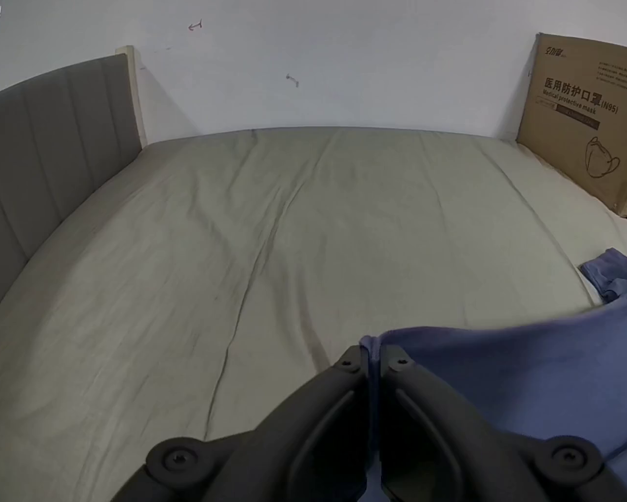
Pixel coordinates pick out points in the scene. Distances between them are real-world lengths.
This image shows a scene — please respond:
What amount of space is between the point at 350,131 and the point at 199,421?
0.860 m

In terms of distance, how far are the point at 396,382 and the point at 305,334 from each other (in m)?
0.217

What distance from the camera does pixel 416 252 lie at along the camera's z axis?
371 millimetres

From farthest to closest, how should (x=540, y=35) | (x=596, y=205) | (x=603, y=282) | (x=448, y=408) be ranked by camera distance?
(x=540, y=35), (x=596, y=205), (x=603, y=282), (x=448, y=408)

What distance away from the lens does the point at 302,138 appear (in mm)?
793

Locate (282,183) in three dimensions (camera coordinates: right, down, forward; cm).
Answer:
(-6.7, -13.6, 55.5)

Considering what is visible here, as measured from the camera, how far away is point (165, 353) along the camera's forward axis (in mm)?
270

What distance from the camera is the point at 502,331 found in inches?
9.94

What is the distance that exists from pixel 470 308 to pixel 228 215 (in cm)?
39.9

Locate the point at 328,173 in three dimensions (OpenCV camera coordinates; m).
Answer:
(0.030, -0.168, 0.586)

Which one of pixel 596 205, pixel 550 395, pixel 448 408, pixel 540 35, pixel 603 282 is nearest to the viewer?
pixel 448 408

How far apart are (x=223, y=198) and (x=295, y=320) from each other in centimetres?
31.9

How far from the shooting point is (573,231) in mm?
385

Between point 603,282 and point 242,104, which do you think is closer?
point 603,282

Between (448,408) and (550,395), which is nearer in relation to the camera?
(448,408)

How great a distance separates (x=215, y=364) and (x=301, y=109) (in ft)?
2.813

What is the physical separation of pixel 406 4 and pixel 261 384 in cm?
104.8

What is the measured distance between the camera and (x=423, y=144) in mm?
748

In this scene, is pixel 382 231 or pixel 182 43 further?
pixel 182 43

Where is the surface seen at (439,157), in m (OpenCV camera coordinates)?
(0.334, -0.256, 0.668)

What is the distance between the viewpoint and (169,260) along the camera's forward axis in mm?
387

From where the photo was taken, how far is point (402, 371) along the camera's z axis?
0.079 meters

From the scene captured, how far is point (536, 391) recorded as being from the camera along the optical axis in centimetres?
17.8
